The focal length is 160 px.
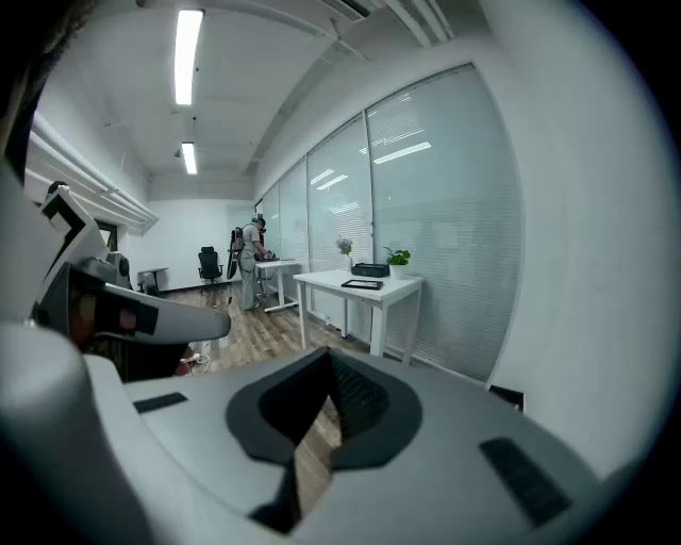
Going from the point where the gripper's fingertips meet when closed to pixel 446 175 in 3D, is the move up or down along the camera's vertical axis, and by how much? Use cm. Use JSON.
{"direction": "up", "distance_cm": 70.7}

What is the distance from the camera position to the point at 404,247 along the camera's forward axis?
1.18m

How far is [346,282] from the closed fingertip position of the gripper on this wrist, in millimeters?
800

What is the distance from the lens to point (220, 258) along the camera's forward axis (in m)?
3.81

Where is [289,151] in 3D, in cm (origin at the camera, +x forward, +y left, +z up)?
(232.7, 77.5, 206.6)

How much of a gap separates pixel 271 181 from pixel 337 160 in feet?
6.81

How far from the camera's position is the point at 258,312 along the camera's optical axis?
2.38 metres

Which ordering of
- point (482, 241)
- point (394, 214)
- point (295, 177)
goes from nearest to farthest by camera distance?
point (482, 241) < point (394, 214) < point (295, 177)

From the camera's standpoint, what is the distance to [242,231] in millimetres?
2319

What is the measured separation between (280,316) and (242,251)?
1.18 metres

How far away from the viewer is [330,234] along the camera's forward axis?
1.83 m

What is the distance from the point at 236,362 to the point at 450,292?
185.8 centimetres

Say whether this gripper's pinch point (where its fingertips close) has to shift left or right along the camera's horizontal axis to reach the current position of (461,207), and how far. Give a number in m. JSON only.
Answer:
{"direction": "right", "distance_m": 0.814}

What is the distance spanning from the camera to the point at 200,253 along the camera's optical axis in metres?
3.33

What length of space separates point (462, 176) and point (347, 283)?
1019 millimetres

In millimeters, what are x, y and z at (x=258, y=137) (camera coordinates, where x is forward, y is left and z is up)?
(2569, 1600, 2788)

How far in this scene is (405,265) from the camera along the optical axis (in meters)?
1.00

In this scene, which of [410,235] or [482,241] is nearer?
[482,241]

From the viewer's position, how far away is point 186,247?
3221 mm

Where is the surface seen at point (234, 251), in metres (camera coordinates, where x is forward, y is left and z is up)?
(2.260, 1.565, 0.317)

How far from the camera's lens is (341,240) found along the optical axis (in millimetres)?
1364

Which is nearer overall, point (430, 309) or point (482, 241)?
point (482, 241)

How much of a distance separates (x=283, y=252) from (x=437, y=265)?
2541mm

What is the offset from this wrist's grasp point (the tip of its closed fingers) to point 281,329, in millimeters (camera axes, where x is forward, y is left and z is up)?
(1771, 659, -660)

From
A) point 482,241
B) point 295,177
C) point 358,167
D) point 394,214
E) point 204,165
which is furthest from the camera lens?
point 204,165

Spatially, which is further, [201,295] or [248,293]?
[201,295]

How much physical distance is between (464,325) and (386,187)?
3.937 feet
